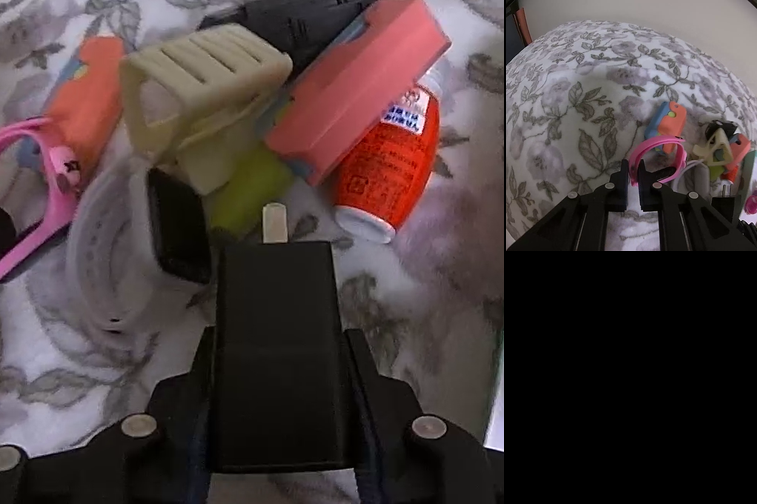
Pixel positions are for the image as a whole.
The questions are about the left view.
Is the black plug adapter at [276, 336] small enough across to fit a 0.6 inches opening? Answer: no
